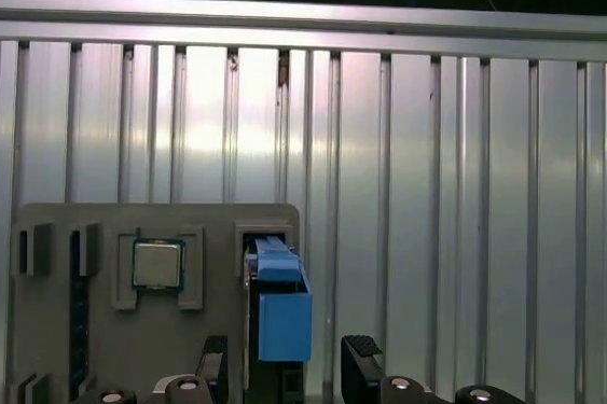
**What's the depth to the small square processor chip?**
30 centimetres

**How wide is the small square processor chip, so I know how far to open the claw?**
3 centimetres

